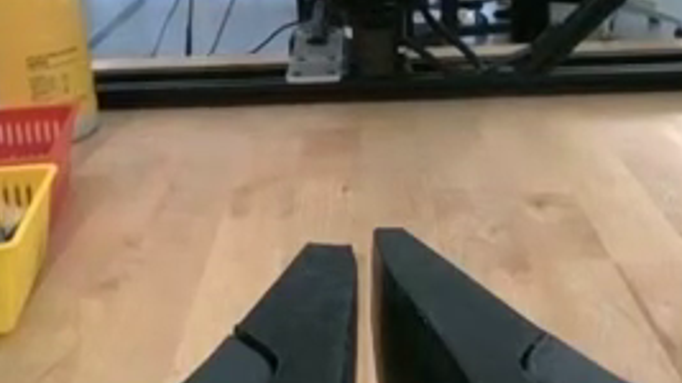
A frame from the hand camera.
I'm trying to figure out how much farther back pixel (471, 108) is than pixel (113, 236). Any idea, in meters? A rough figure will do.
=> About 0.18 m
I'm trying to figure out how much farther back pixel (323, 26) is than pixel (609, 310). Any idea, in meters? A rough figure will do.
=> About 0.35 m
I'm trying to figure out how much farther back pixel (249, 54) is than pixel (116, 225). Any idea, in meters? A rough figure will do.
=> About 0.26 m
